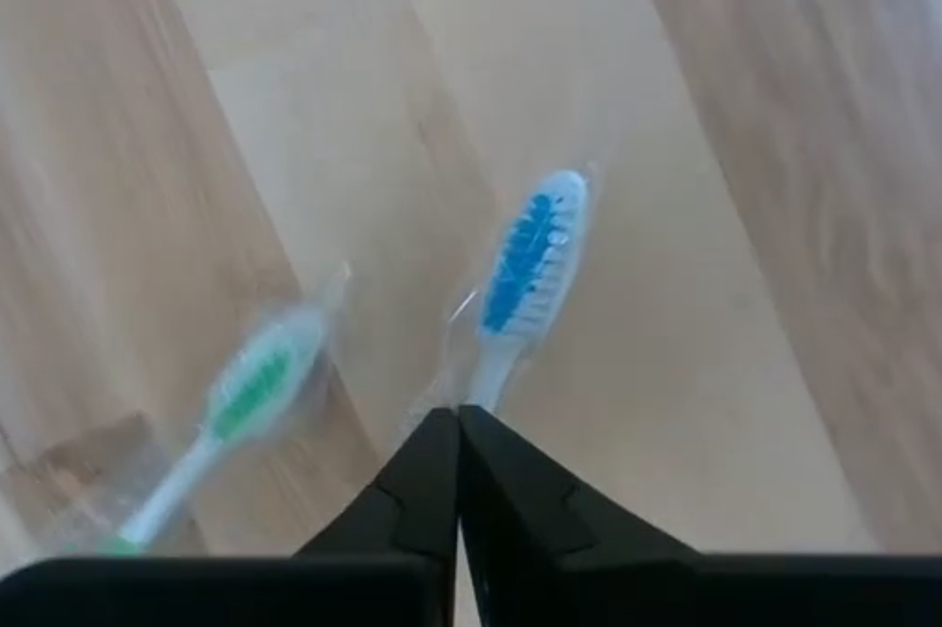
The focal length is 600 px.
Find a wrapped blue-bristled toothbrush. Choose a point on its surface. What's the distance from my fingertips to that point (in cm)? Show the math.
Where the fingertips would meet: at (461, 423), depth ~ 11.0 cm
Wrapped blue-bristled toothbrush: at (522, 284), depth ~ 11.6 cm
Ahead = object depth - fingertip depth = 11.6 - 11.0 = 0.6 cm
Right of the fingertips ~ 1.3 cm
Down from the fingertips ~ -2.6 cm
Straight-line distance = sqrt(ahead**2 + right**2 + down**2) = sqrt(0.6**2 + 1.3**2 + (-2.6)**2) = 3.0 cm
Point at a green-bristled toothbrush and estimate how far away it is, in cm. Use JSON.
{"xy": [246, 391], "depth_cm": 12.0}
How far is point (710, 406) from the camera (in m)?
0.122
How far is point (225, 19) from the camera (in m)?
0.121
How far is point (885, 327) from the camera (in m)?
0.118
